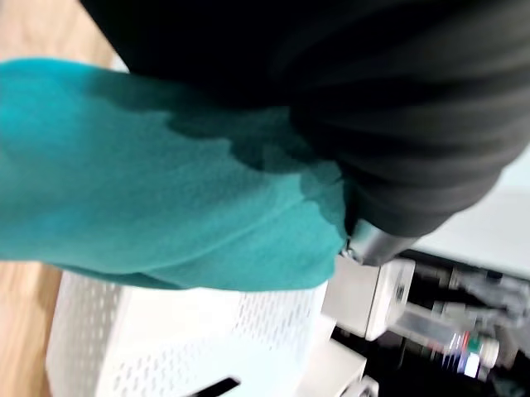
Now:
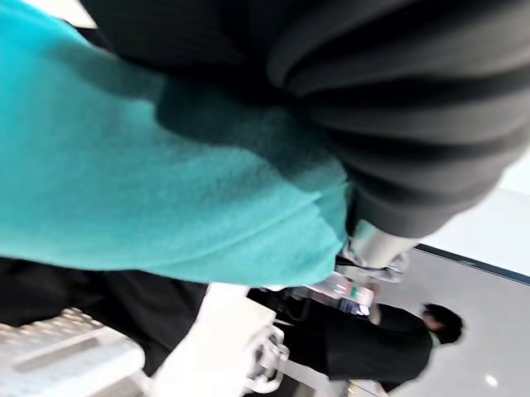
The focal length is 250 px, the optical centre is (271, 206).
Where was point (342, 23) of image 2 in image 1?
on the gripper
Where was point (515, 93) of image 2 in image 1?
on the gripper
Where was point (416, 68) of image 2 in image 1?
on the gripper
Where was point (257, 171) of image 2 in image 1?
moved
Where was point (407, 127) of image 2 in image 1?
on the gripper
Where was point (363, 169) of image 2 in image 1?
on the gripper
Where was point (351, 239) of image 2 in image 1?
on the gripper
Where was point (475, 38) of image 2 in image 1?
on the gripper
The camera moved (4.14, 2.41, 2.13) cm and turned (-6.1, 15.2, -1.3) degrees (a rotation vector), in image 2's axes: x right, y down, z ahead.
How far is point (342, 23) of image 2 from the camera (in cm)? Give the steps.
In image 1: it moves with the camera, so can't triangulate
Estimated depth ≈ 4.8 cm
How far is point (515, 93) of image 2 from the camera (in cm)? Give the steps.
In image 1: it moves with the camera, so can't triangulate
Estimated depth ≈ 4.7 cm
